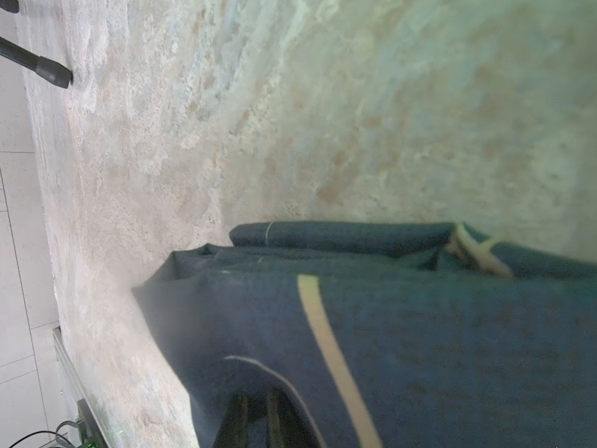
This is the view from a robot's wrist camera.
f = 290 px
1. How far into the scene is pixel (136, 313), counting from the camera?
23.7 cm
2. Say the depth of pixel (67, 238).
37.3 cm
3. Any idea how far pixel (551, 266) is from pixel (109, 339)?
37.6 cm
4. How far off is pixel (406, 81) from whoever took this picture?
8.4 cm
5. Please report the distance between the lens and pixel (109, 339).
30.3 cm
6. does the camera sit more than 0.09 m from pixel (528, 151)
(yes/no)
no
